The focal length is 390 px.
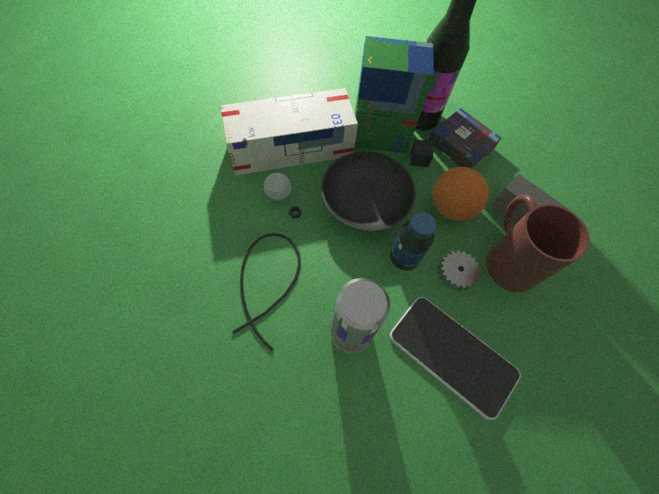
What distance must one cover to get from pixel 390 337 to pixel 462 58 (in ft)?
1.284

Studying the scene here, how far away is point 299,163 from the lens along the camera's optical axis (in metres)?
0.601

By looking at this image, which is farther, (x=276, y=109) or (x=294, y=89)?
(x=294, y=89)

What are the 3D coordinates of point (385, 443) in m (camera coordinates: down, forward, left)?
(0.226, 0.444, -0.065)

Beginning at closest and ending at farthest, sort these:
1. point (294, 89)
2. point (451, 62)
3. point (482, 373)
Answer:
point (482, 373) < point (451, 62) < point (294, 89)

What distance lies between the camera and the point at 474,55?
73.3cm

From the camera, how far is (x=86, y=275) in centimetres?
51.4

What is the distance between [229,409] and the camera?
0.452 metres

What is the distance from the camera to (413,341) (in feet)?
1.599

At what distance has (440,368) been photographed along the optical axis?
47.5cm

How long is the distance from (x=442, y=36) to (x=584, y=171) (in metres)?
0.328

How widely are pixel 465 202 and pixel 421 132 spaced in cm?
18.6

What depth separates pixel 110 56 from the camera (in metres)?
0.689

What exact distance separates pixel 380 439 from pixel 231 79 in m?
0.612

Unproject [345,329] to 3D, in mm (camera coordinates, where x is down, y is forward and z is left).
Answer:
(84, 391, -16)

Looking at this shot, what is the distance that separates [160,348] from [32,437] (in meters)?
0.157

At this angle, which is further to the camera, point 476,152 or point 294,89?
point 294,89

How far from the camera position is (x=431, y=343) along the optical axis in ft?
1.598

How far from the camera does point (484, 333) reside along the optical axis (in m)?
0.504

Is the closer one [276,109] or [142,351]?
[142,351]

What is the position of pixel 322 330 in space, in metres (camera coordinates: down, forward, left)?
(0.108, 0.496, 0.009)

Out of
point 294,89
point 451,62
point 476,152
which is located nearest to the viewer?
point 451,62

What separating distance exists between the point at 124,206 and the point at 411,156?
44.0 centimetres
